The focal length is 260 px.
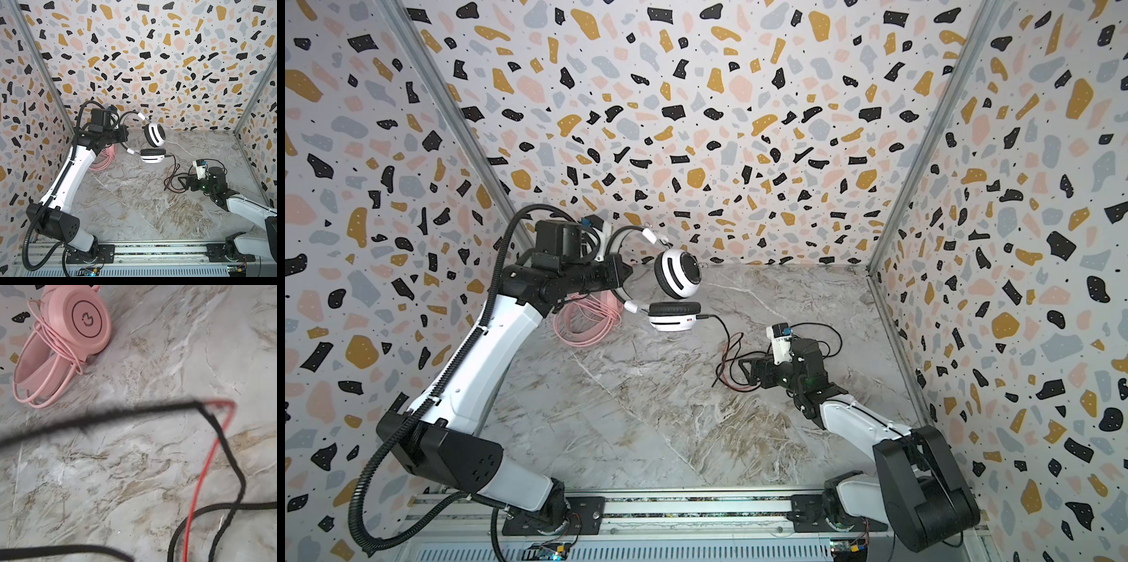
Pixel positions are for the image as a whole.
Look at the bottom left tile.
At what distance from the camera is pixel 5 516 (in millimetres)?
420

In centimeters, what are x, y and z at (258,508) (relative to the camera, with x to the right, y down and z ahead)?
(9.2, 6.2, 18.5)

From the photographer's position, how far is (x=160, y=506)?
0.823ft

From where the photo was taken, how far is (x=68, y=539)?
308 millimetres

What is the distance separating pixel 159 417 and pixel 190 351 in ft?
0.32

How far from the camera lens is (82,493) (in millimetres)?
337

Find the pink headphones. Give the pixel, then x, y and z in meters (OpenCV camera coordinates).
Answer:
[79,317], at (-0.085, -0.153, 0.475)

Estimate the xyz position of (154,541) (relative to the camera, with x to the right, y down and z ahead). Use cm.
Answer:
(1.4, 10.1, 23.4)

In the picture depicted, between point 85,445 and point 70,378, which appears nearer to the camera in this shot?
point 85,445

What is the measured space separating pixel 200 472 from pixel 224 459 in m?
0.03

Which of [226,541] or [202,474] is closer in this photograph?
[226,541]

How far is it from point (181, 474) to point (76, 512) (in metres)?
0.14

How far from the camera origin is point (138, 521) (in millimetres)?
259

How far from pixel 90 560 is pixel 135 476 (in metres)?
0.09

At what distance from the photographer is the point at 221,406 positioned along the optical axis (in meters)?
0.27

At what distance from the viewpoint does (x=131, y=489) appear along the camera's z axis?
0.29m

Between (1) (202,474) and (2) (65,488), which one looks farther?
(2) (65,488)

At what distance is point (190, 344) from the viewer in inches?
14.33
